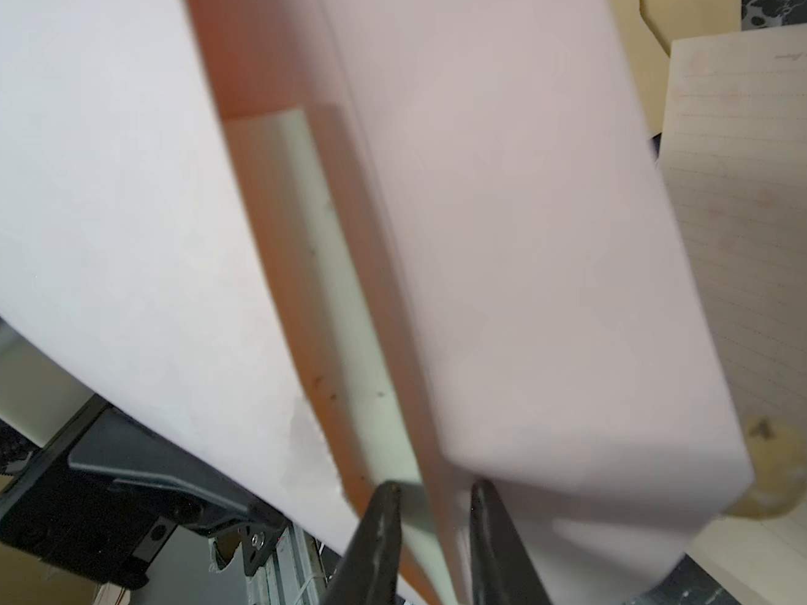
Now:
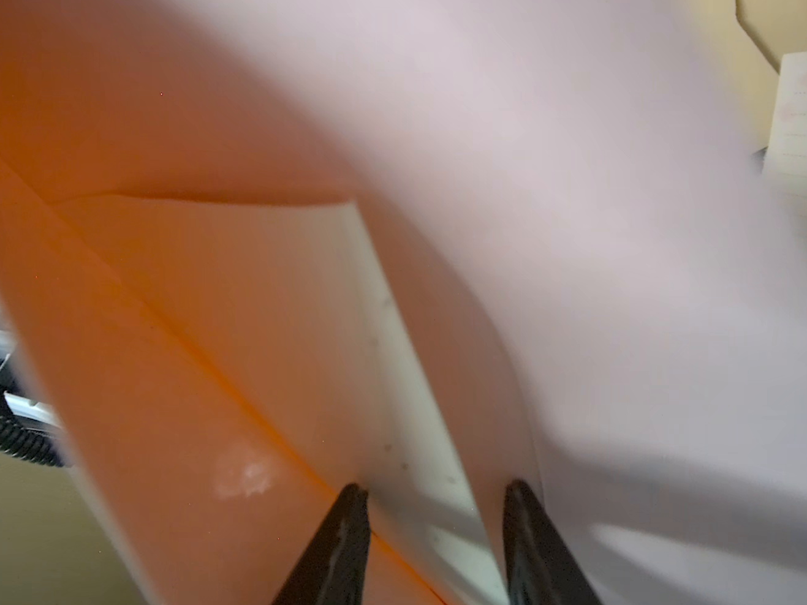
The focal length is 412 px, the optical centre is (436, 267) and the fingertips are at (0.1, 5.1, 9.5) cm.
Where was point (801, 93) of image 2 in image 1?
[688, 76]
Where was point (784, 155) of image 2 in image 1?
[676, 134]
